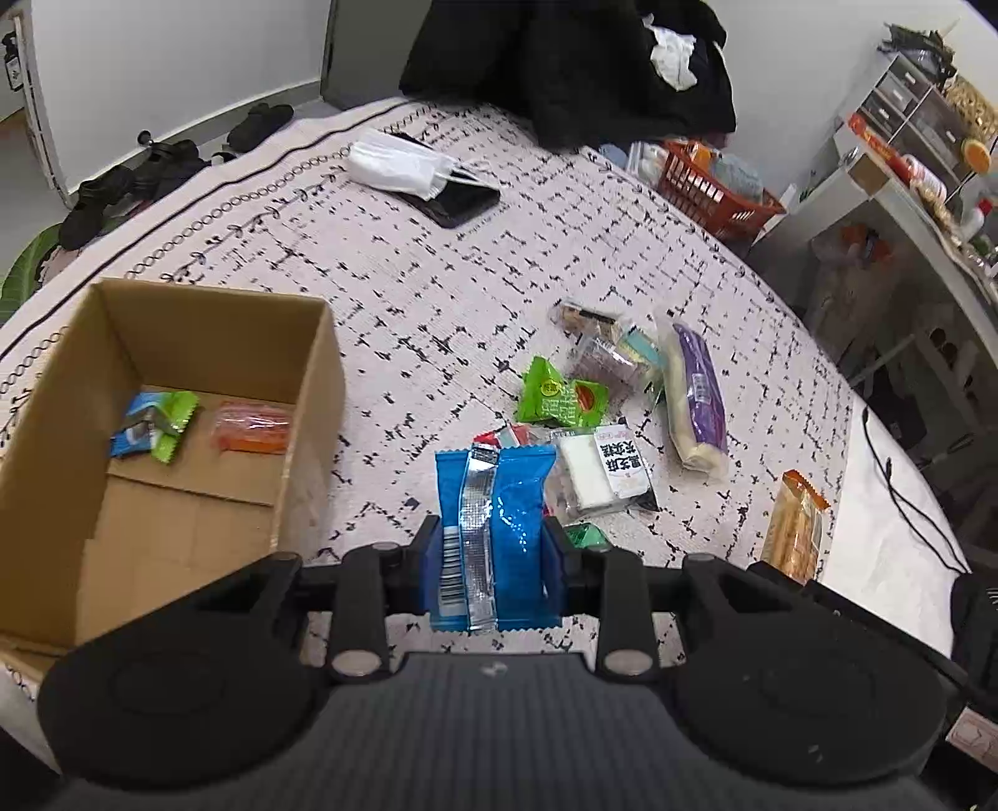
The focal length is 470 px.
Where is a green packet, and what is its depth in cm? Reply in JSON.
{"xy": [557, 396], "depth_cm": 30.4}
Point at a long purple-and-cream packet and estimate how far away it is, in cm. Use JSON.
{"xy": [696, 392], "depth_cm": 31.8}
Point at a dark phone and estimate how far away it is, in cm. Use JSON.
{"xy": [461, 198], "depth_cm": 40.4}
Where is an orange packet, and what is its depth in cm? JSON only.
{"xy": [249, 428], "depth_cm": 24.4}
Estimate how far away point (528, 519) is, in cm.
14.3
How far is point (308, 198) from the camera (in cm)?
37.8
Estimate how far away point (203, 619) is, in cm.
6.2
